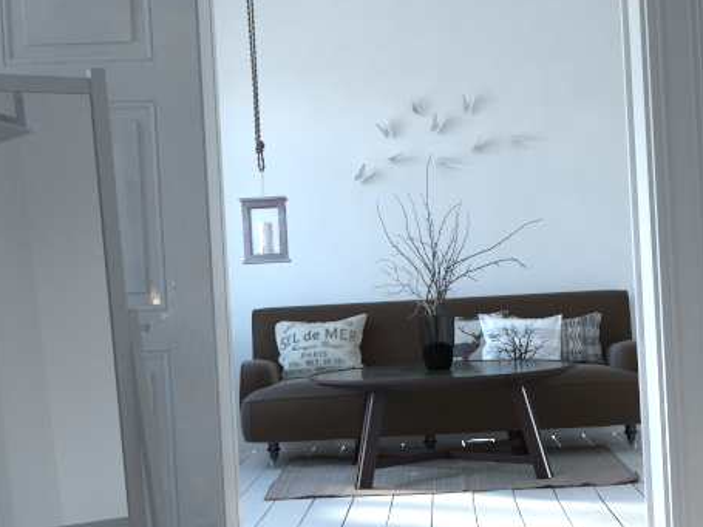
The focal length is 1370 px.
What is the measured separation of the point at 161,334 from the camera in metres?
3.94

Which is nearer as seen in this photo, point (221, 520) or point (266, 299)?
point (221, 520)

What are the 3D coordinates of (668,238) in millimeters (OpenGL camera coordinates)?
(910, 71, -3918)

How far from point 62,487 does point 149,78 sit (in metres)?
1.29

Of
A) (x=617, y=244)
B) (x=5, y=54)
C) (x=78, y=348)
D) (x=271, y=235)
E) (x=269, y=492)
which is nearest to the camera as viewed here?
(x=78, y=348)

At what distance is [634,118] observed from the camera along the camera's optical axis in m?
4.17

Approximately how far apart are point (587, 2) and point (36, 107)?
522 cm

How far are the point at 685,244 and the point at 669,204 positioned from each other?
0.41 ft

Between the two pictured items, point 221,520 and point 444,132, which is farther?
point 444,132

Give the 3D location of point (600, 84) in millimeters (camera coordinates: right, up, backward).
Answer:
(1444, 1038, -7944)

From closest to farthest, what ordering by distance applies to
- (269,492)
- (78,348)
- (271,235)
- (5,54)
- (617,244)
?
(78,348), (5,54), (269,492), (271,235), (617,244)

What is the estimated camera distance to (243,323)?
805 centimetres

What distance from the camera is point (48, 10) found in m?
3.94

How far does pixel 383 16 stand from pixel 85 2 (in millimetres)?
4245

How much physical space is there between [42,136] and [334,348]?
14.2 feet

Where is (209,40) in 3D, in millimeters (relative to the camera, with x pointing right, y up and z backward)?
(-434, 679, -4225)

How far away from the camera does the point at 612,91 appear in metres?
7.94

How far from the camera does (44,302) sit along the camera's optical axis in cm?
326

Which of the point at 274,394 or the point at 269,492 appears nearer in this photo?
the point at 269,492

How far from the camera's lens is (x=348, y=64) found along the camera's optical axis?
316 inches

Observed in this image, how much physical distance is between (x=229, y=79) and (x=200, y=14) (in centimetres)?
402

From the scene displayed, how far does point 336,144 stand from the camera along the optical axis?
8.03m

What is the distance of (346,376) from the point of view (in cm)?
657
